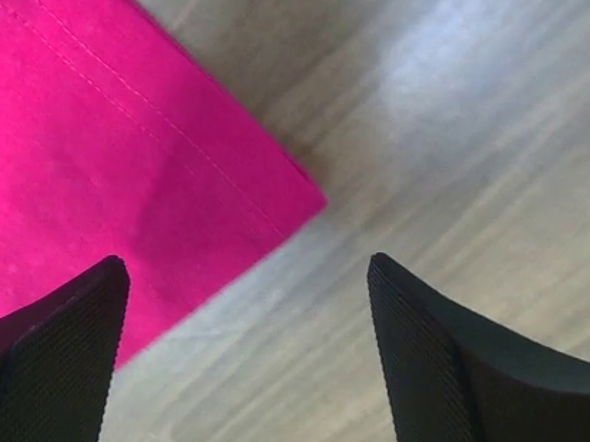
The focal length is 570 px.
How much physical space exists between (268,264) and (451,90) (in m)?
0.071

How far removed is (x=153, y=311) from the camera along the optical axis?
173 millimetres

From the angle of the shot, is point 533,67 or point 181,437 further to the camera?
point 181,437

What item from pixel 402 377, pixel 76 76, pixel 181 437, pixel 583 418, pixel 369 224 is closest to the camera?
pixel 583 418

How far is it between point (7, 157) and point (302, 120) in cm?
8.0

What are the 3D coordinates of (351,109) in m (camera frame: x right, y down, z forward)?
(0.015, -0.029, 0.147)

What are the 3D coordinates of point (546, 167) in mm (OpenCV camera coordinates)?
(69, -15, 158)

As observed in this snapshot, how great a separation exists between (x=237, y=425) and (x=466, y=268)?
9.6cm

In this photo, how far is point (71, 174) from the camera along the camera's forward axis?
0.151 metres

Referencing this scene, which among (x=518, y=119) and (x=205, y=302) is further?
(x=205, y=302)

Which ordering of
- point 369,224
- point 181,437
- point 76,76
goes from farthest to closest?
point 181,437 > point 369,224 > point 76,76

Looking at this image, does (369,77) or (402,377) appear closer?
(402,377)

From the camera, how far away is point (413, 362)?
0.353ft

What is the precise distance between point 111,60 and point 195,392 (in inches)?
4.44

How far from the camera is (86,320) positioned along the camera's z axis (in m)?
0.115

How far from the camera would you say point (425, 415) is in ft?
0.332

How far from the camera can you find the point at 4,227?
0.514ft

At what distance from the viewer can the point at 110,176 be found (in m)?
0.152

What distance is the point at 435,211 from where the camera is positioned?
163 millimetres

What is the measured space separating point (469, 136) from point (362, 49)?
0.038m

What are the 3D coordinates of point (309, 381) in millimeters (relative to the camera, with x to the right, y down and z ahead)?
(5, 53, 191)

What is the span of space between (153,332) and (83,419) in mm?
63

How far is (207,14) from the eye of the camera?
134 mm
